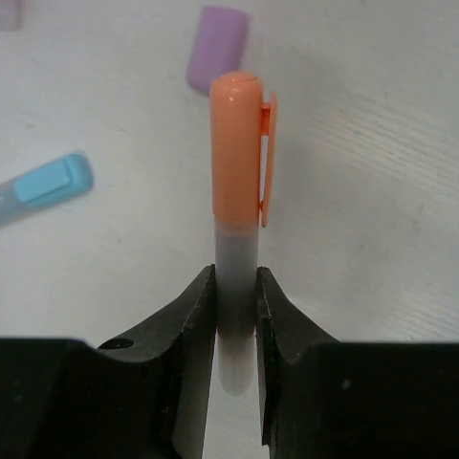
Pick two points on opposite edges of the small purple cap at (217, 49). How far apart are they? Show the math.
Actual size ~ 2.5 cm
Opposite edges: (194, 44), (241, 56)
Size in pixels = sqrt((241 - 194)**2 + (56 - 44)**2) = 49 px
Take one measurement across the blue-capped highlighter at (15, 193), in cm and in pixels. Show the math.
Actual size ~ 2.4 cm
Opposite edges: (10, 180), (25, 215)
Size in pixels = sqrt((25 - 10)**2 + (215 - 180)**2) = 38 px
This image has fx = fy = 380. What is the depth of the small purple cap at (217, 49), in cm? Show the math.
Depth = focal length * actual size / size in pixels = 380 * 2.5 / 49 = 19.4 cm
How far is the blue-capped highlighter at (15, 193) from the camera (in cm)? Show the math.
Depth = focal length * actual size / size in pixels = 380 * 2.4 / 38 = 24.0 cm
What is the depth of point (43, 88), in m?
0.233
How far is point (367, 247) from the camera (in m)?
0.199
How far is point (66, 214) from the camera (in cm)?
24.3
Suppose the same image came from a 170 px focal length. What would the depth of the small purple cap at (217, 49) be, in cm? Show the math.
Depth = focal length * actual size / size in pixels = 170 * 2.5 / 49 = 8.7 cm
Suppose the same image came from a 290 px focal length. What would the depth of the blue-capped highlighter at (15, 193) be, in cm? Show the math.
Depth = focal length * actual size / size in pixels = 290 * 2.4 / 38 = 18.3 cm
